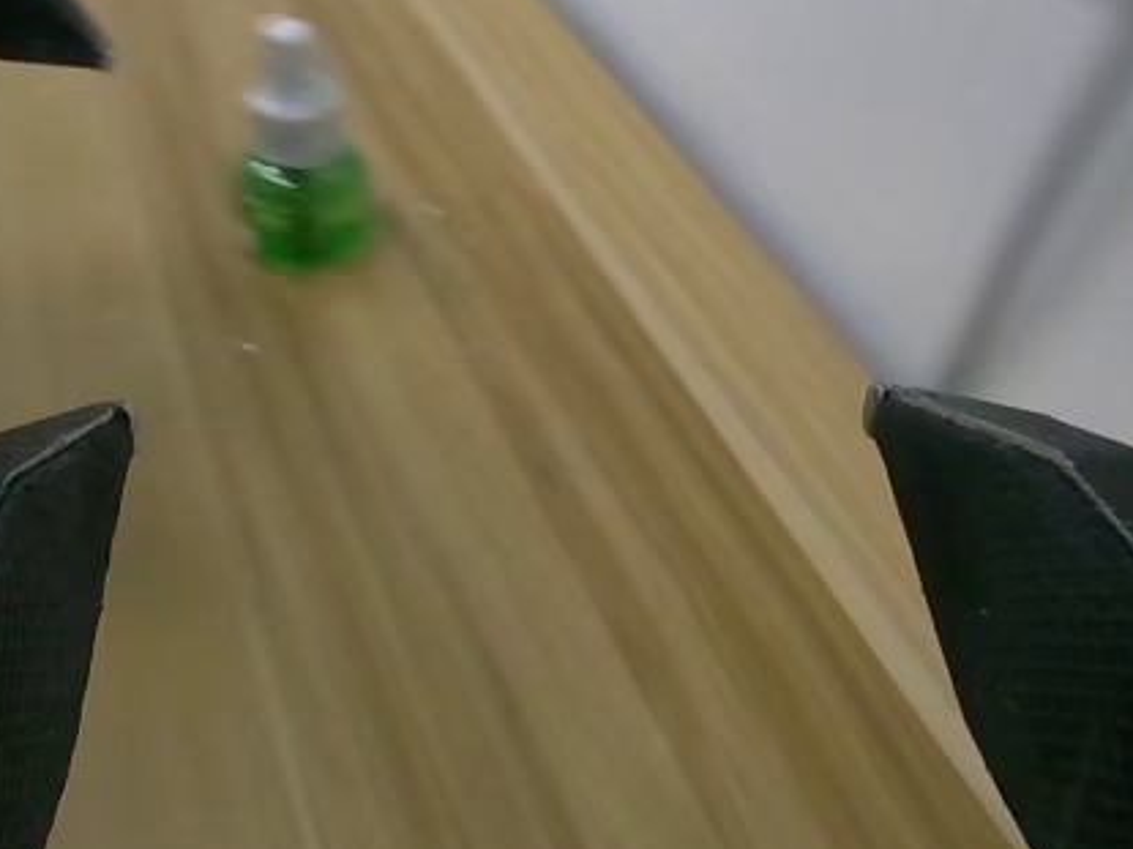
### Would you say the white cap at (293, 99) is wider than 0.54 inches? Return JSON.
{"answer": true}

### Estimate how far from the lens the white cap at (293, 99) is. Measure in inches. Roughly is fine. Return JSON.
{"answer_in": 13}

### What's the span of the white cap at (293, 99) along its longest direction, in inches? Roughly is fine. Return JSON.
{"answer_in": 2}

